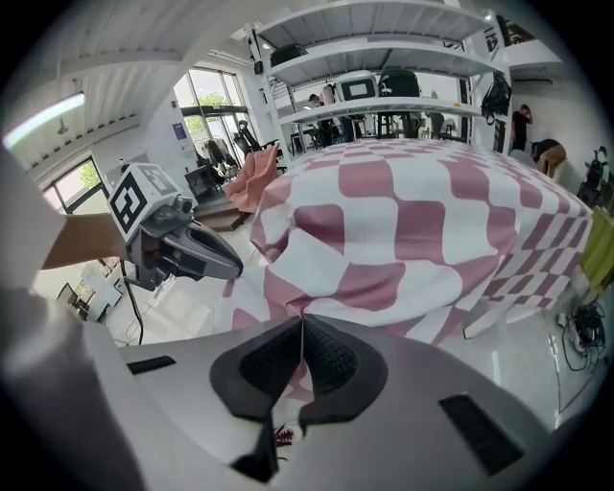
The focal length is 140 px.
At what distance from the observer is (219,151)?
353.1cm

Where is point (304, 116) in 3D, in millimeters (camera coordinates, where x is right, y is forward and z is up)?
(-4, 906, 973)

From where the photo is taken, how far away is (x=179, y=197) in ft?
0.509

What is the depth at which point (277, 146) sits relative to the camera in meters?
1.596

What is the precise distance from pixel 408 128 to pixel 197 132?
5.196 m

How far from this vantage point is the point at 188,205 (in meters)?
0.169

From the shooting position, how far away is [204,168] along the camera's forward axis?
323.5 centimetres

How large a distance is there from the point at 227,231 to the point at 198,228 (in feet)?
6.866

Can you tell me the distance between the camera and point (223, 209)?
7.266 ft

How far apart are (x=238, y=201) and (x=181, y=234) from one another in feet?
5.761

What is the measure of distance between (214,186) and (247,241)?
10.366 feet

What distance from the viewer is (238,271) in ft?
0.599

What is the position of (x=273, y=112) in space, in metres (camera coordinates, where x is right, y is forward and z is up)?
(-0.253, 0.930, 1.061)

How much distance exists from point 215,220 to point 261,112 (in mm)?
5938

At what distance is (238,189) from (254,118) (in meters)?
5.335

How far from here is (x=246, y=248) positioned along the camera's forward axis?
161.8cm

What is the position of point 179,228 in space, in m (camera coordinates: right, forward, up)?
(-0.162, 0.154, 0.019)

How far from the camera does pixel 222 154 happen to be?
3663 mm
